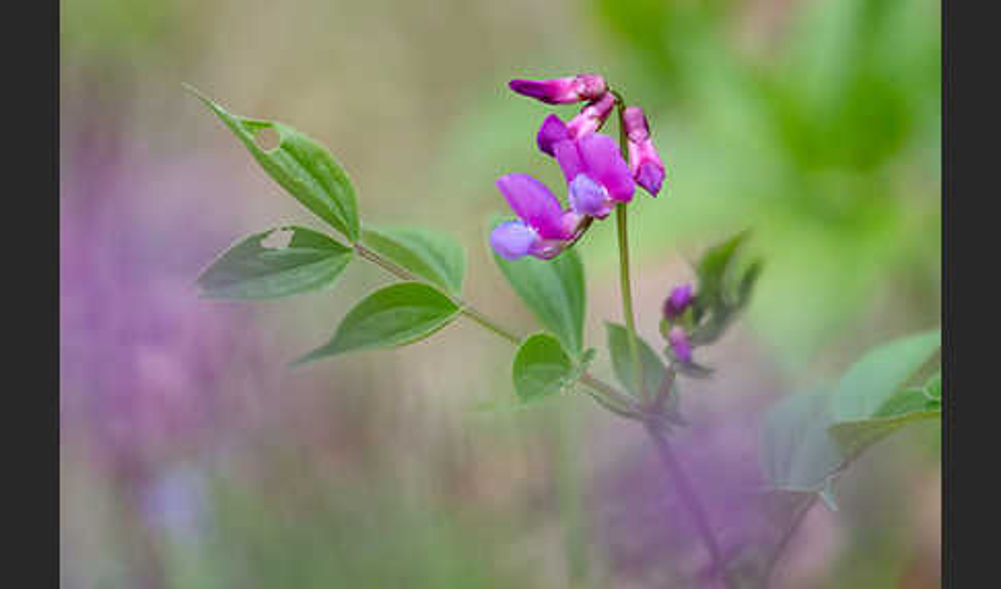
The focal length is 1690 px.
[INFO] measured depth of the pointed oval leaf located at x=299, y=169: 0.300 m.
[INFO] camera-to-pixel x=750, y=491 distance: 0.332 m.
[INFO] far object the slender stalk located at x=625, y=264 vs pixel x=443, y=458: Pixel x=443, y=458.
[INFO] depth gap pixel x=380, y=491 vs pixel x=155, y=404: 0.060 m.
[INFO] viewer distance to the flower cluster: 0.302 m.
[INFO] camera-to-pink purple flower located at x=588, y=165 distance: 0.300 m.
